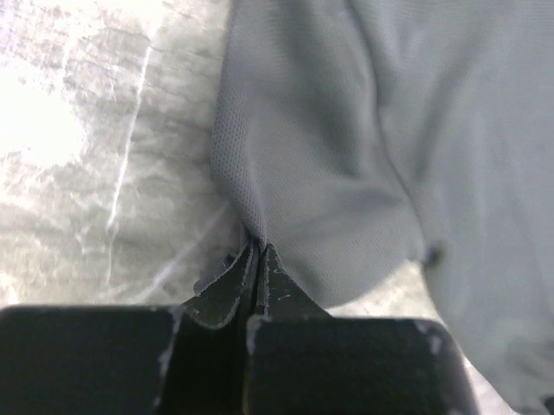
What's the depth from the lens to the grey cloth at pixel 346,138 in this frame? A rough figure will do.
About 152 mm.
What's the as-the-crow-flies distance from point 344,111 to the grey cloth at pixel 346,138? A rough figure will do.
About 13 mm.
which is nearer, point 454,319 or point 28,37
Point 28,37.
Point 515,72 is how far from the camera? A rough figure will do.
About 176 mm.
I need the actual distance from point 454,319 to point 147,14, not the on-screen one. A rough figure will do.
About 272 mm.
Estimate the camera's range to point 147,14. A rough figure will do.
About 108 mm.
